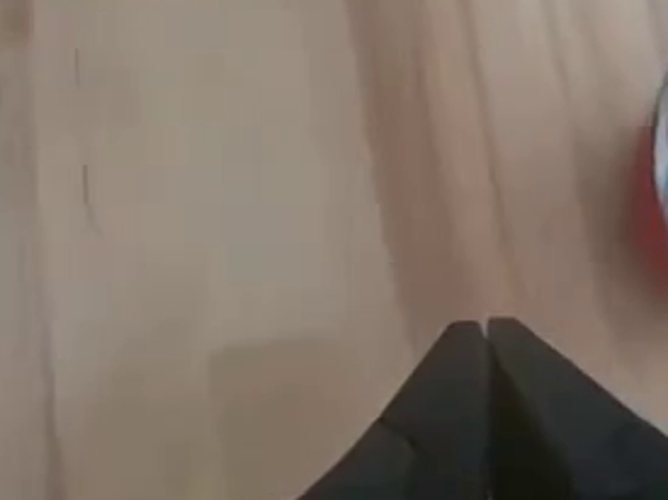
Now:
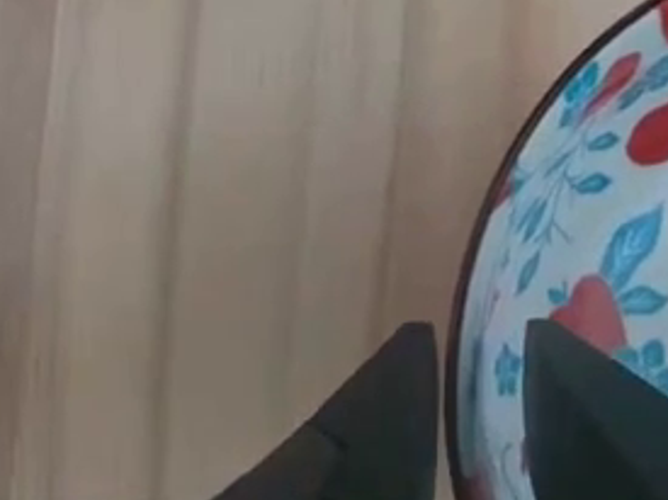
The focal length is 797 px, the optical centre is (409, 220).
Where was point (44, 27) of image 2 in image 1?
[425, 132]
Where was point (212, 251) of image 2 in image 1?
[511, 217]
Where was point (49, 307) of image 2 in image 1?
[457, 251]
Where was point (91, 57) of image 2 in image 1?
[445, 141]
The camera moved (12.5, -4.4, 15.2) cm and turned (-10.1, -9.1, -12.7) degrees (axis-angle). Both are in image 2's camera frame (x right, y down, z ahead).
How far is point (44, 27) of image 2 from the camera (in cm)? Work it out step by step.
Same point in image 1: (425, 132)
Lens distortion: small
With the camera's turn undone = (425, 132) rotated by (10.1, 9.1, 12.7) degrees = (592, 4)
Shift in x = 592 - 44 = 548 px
Pixels from centre = 592 - 409 = 183 px
Depth = (focal length * move right - pixels from centre * move ahead) / shift = (797 * 12.5 - 183 * 15.2) / 548 = (9962.5 - 2781.6) / 548 = 7180.9 / 548 = 13.1 cm
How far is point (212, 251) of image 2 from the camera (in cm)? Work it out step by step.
Same point in image 1: (511, 217)
Lens distortion: small
With the camera's turn undone = (511, 217) rotated by (10.1, 9.1, 12.7) degrees = (659, 112)
Shift in x = 659 - 212 = 447 px
Pixels from centre = 659 - 409 = 250 px
Depth = (focal length * move right - pixels from centre * move ahead) / shift = (797 * 12.5 - 250 * 15.2) / 447 = (9962.5 - 3800) / 447 = 6162.5 / 447 = 13.8 cm
